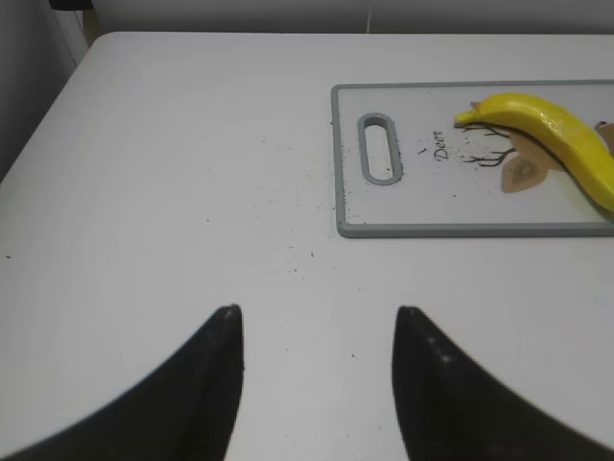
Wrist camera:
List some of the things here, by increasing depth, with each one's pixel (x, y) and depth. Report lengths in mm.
yellow banana: [574, 143], 453 mm
gray cutting board: [438, 192], 456 mm

